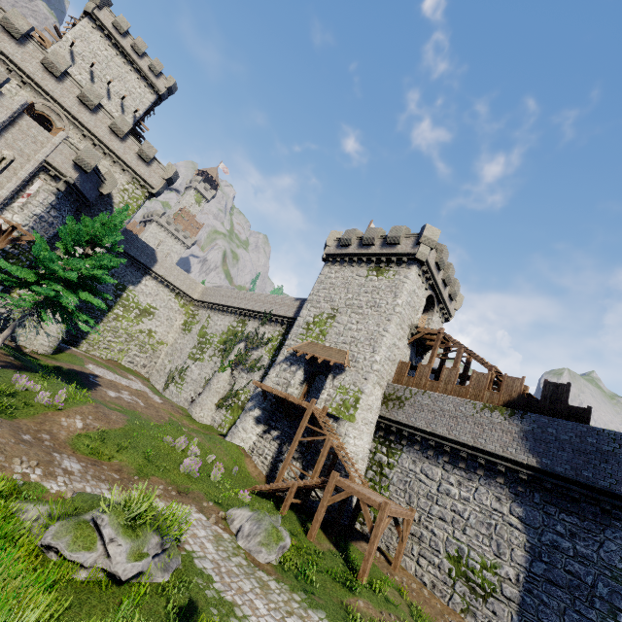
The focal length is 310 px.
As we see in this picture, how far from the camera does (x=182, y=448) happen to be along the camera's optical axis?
17828 mm

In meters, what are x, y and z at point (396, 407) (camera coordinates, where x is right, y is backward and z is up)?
(6.11, -22.33, -6.94)

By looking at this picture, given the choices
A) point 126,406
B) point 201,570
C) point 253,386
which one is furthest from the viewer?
point 253,386

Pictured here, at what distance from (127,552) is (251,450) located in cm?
1819

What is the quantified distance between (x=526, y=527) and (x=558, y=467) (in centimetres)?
313

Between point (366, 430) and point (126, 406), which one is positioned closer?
point (366, 430)

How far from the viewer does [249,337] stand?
3638cm

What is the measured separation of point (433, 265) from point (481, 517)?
60.2ft

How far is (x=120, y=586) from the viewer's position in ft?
24.0

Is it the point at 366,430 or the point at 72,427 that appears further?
the point at 366,430

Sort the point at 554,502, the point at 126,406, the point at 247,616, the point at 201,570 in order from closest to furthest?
the point at 247,616 → the point at 201,570 → the point at 554,502 → the point at 126,406

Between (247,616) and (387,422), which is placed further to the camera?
(387,422)

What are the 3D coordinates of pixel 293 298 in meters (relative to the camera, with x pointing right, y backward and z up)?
(-2.06, -35.66, 1.39)

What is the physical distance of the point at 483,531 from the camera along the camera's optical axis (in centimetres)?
1547

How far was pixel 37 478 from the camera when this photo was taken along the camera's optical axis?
969cm

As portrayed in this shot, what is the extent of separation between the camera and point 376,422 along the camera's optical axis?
76.9 ft

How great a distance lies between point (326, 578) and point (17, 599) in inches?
436

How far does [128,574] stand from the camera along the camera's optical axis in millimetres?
7059

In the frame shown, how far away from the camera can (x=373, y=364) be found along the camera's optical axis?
900 inches

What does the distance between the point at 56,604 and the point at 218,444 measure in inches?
678

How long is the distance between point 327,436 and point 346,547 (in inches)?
223

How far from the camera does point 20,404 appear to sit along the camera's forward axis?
548 inches

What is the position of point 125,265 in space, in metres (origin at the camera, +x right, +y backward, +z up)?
(-24.41, -41.00, 5.96)
